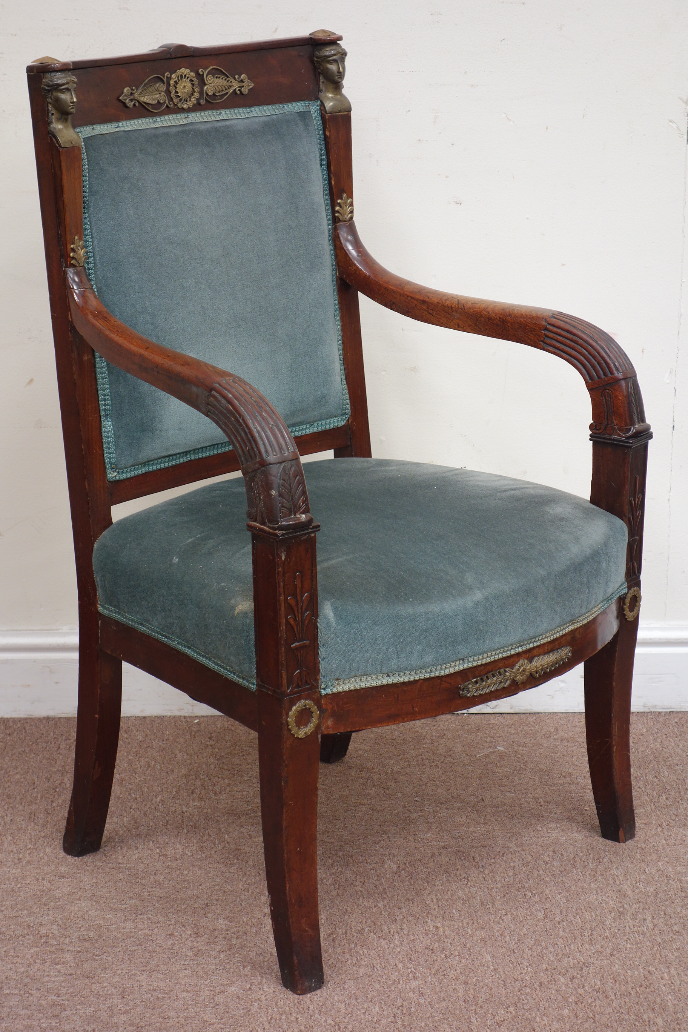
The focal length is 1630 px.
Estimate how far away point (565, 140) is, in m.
2.508
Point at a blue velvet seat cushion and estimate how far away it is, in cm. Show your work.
Position in the image: (373, 570)
Endpoints: (97, 578), (625, 557)
Size in pixels = √((625 - 97)² + (578 - 557)²) = 528 px
Real size ≈ 61.8 cm
Distance = focal length · real size / size in pixels = 1630 · 61.8 / 528 = 190.8 cm
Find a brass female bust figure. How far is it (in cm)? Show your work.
Position in the image: (61, 106)
Endpoints: (56, 71), (66, 146)
Size in pixels = √((66 - 56)² + (146 - 71)²) = 76 px
Real size ≈ 9.0 cm
Distance = focal length · real size / size in pixels = 1630 · 9.0 / 76 = 193.0 cm
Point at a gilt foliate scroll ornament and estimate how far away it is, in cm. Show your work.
Position in the image: (185, 89)
Endpoints: (120, 97), (251, 82)
Size in pixels = √((251 - 120)² + (97 - 82)²) = 132 px
Real size ≈ 16.8 cm
Distance = focal length · real size / size in pixels = 1630 · 16.8 / 132 = 207.5 cm
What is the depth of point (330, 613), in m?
1.789
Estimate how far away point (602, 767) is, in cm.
221.0
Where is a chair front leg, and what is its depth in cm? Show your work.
Position in the image: (289, 743)
Endpoints: (281, 537), (297, 991)
Size in pixels = √((297 - 281)² + (991 - 537)²) = 454 px
Real size ≈ 50.7 cm
Distance = focal length · real size / size in pixels = 1630 · 50.7 / 454 = 182.0 cm
